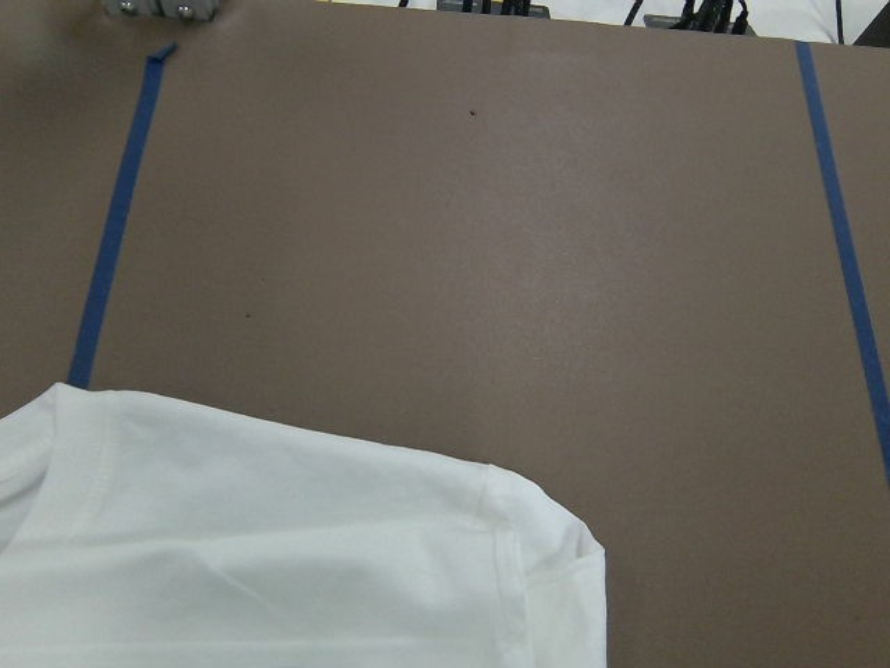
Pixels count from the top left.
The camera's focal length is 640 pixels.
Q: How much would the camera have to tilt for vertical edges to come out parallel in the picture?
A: Approx. 68°.
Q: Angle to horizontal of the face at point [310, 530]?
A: Approx. 2°.
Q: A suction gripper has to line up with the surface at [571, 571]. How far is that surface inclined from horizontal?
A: Approx. 30°.
